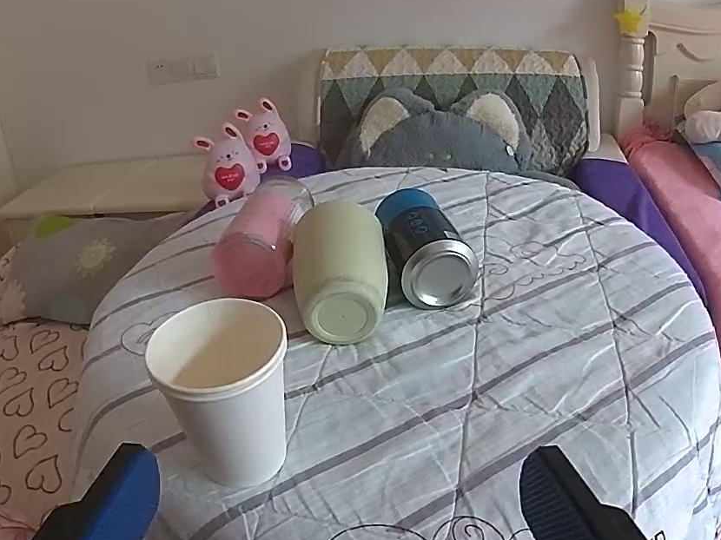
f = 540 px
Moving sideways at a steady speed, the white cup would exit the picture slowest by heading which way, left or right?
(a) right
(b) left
a
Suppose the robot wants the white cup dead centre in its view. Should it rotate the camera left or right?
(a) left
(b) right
a
